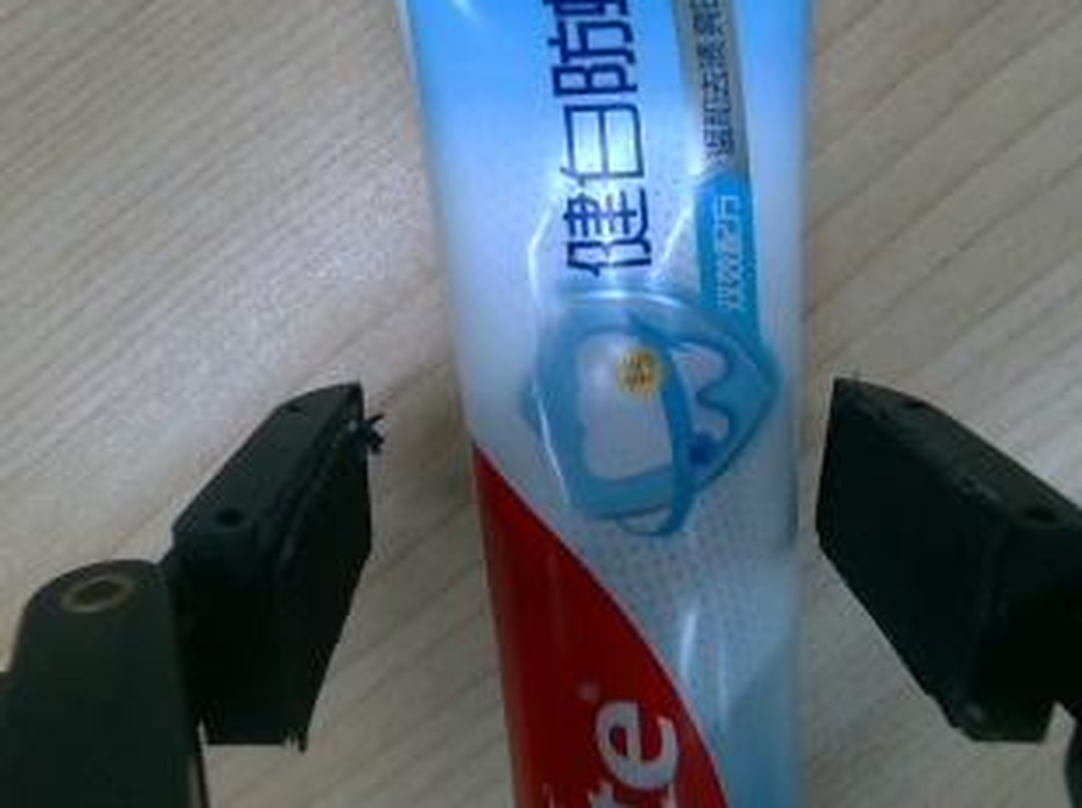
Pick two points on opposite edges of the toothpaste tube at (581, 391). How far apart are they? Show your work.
True span ~ 3.9 cm
Endpoints: (463, 391), (793, 391)
Apparent span = 793 - 463 = 330 px
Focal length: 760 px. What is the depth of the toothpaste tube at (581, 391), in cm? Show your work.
Distance = focal length * true span / apparent span = 760 * 3.9 / 330 = 9.0 cm
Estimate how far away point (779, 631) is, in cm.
9.2
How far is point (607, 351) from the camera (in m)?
0.086
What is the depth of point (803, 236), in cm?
11.1
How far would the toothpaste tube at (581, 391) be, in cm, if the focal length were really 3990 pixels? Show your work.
Distance = focal length * true span / apparent span = 3990 * 3.9 / 330 = 47.2 cm
